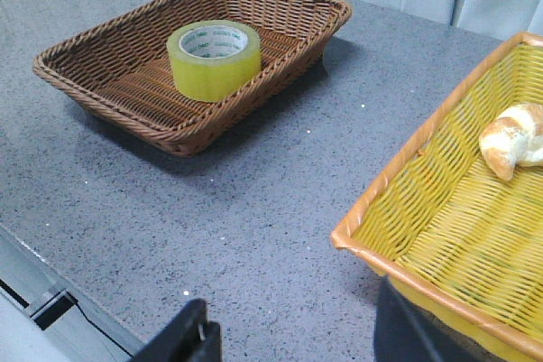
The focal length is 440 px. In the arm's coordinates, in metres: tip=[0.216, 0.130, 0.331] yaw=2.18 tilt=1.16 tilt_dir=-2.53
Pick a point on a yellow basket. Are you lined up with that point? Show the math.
Yellow basket: pixel (472, 244)
Spot straight below the gripper: below the image
Offset right in the image ≈ 0.155 m
Offset up in the image ≈ 0.192 m
Image right, in the arm's axes = (cos(yaw), sin(yaw)) = (cos(2.18), sin(2.18)) = (-0.572, 0.820)
Image up, in the arm's axes = (-sin(yaw), cos(yaw)) = (-0.820, -0.572)
Move = offset right × image right + offset up × image up = 0.155 × (-0.572, 0.820) + 0.192 × (-0.820, -0.572) = (-0.246, 0.017) m
New position = tip + move = (0.216, 0.130) + (-0.246, 0.017) = (-0.030, 0.147) m
Length of the move = √((-0.246)² + 0.017²) = 0.247 m
Lined up (within 0.02 m)? 0.247 ≥ 0.02, so no
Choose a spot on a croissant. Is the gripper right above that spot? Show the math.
Croissant: pixel (526, 135)
Spot straight below the gripper: below the image
Offset right in the image ≈ 0.223 m
Offset up in the image ≈ 0.288 m
Image right, in the arm's axes = (cos(yaw), sin(yaw)) = (cos(2.18), sin(2.18)) = (-0.572, 0.820)
Image up, in the arm's axes = (-sin(yaw), cos(yaw)) = (-0.820, -0.572)
Move = offset right × image right + offset up × image up = 0.223 × (-0.572, 0.820) + 0.288 × (-0.820, -0.572) = (-0.364, 0.018) m
New position = tip + move = (0.216, 0.130) + (-0.364, 0.018) = (-0.148, 0.148) m
Length of the move = √((-0.364)² + 0.018²) = 0.364 m
Lined up (within 0.02 m)? 0.364 ≥ 0.02, so no
